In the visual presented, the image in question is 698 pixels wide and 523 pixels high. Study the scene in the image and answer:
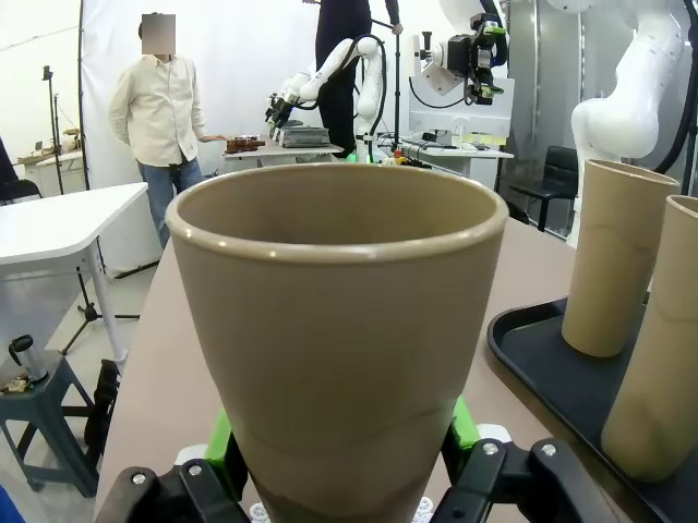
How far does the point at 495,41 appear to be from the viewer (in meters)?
0.51

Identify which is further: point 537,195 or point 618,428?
point 537,195

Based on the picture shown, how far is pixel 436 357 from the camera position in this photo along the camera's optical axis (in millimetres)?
70

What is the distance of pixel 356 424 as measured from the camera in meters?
0.07

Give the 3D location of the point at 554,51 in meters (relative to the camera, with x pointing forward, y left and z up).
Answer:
(2.932, -1.927, 1.987)

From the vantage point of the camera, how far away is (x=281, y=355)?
0.210 feet

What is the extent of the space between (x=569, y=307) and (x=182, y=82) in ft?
7.17

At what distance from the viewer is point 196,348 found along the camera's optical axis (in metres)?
0.31

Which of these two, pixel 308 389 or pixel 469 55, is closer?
pixel 308 389

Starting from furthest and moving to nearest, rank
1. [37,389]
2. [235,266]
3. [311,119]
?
[311,119]
[37,389]
[235,266]

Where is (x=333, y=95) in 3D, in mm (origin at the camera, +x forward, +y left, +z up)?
(1899, 70, 873)

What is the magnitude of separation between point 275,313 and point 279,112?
2.14 meters

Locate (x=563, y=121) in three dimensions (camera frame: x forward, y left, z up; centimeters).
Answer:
(307.9, -198.1, 132.2)

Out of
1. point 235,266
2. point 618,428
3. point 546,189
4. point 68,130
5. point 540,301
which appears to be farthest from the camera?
point 68,130

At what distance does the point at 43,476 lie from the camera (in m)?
0.84

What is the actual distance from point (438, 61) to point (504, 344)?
0.50 m

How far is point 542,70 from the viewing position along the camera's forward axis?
314.2cm

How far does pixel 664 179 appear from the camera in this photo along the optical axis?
0.25m

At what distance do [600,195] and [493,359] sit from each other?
15.3 centimetres

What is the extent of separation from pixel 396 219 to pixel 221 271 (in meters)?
0.07

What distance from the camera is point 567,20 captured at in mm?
2657

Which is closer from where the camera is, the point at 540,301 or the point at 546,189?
the point at 540,301

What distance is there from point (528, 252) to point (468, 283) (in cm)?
51.2
